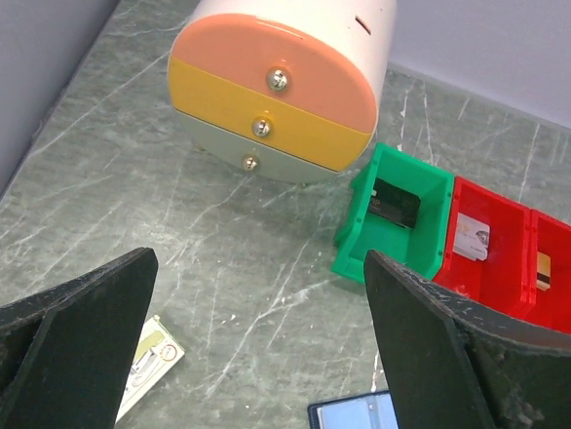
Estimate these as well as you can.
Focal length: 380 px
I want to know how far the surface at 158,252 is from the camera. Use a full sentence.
The depth of the surface at 158,252 is 47.5 cm.
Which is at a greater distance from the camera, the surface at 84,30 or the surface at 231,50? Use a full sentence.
Of the surface at 84,30 and the surface at 231,50, the one farther from the camera is the surface at 84,30.
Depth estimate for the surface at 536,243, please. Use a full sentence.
The scene depth at the surface at 536,243 is 52.1 cm.
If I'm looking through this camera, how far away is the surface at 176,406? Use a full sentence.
The surface at 176,406 sits 42.0 cm from the camera.
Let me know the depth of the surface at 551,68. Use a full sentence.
The surface at 551,68 appears at a camera distance of 64.5 cm.
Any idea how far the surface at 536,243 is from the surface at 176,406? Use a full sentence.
The surface at 536,243 and the surface at 176,406 are 50.3 cm apart.
